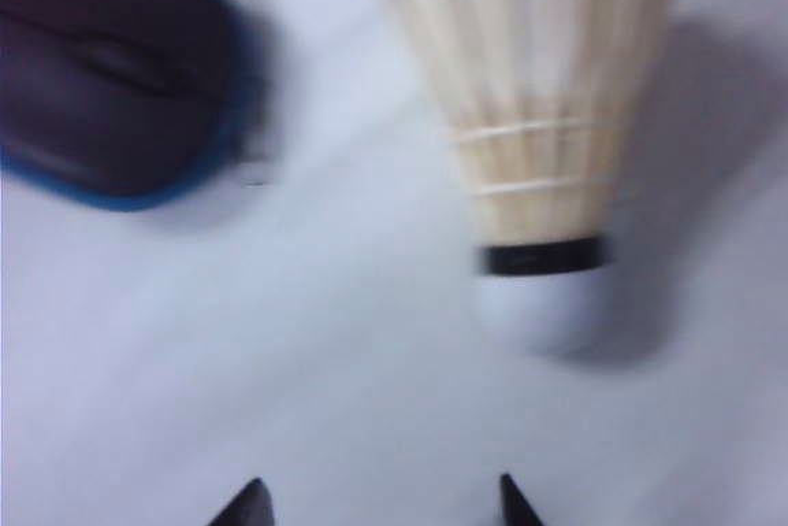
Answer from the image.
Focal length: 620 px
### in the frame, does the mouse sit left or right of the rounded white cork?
Left

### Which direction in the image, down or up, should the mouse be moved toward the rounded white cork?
Down

